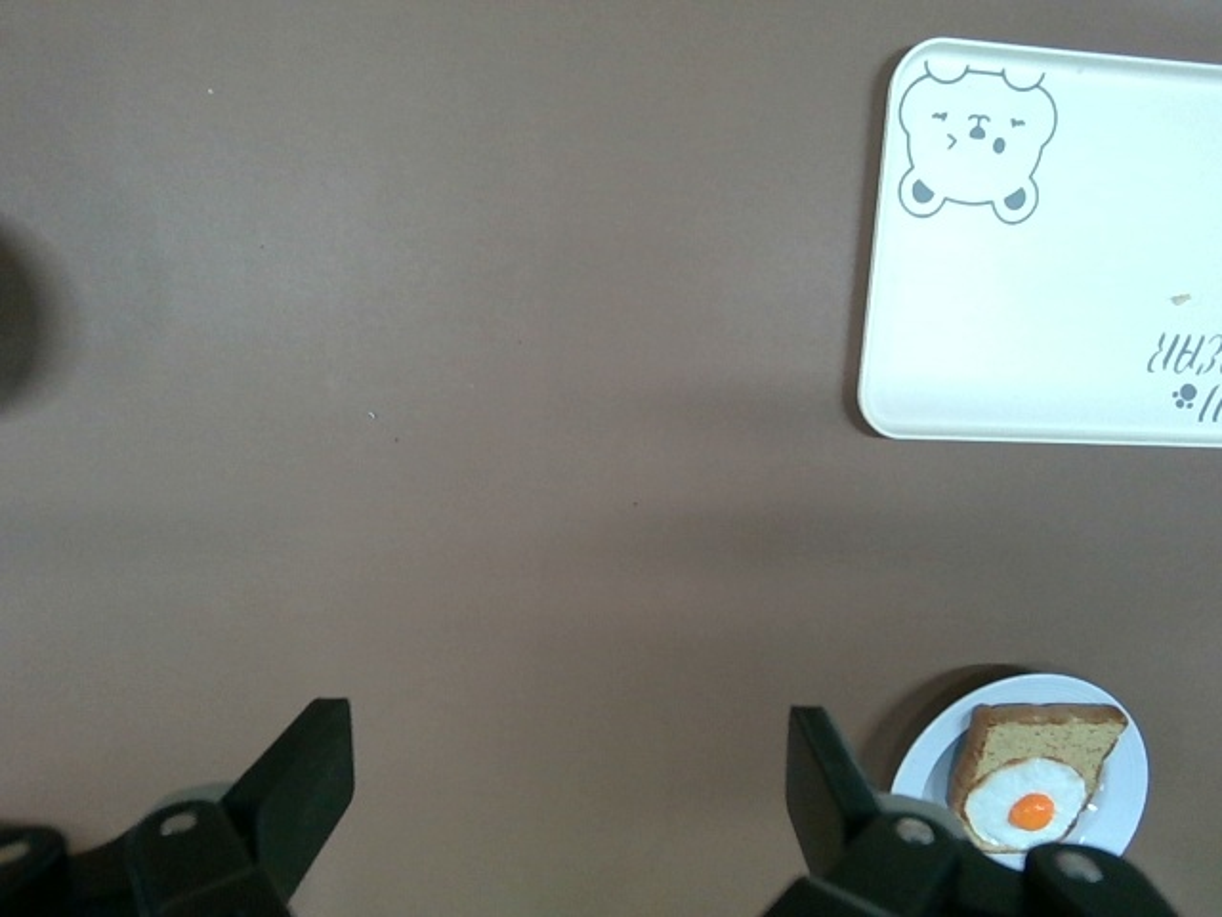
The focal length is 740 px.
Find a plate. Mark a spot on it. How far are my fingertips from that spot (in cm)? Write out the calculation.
Where the fingertips would meet: pixel (570, 746), depth ≈ 16.4 cm
Plate: pixel (1045, 297), depth ≈ 53.3 cm
Forward = object depth - fingertip depth = 53.3 - 16.4 = 36.9 cm
Right of the fingertips ≈ 32.1 cm
Down from the fingertips ≈ -18.5 cm
Total distance = √(forward² + right² + down²) = √(36.9² + 32.1² + (-18.5)²) = 52.3 cm
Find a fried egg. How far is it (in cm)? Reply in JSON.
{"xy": [1024, 803], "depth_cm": 56.5}
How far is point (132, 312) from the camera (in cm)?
46.7
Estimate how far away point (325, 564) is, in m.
0.511
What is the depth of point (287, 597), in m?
0.512
